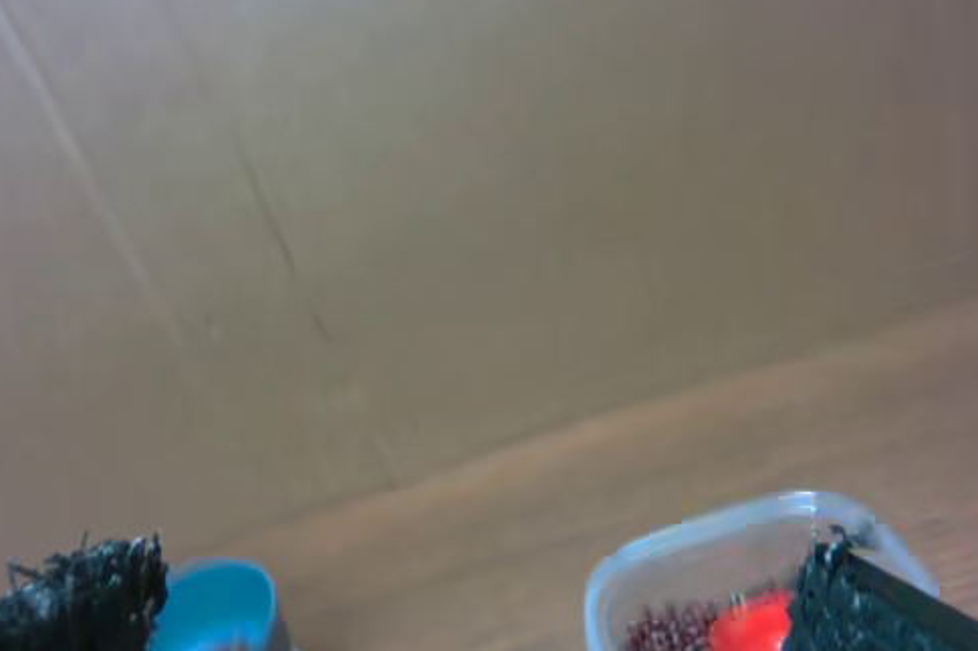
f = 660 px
- Find the left/right offset of the container @ <741, 547> relative to the tips of the gripper. Use a full sentence.
- For the fingers to line up with the container @ <741, 547>, the hand should shift 5.7 inches right.
- Camera distance of the container @ <741, 547>? Use a full sentence.
- As far as I can tell, the container @ <741, 547> is 14.5 inches from the camera.
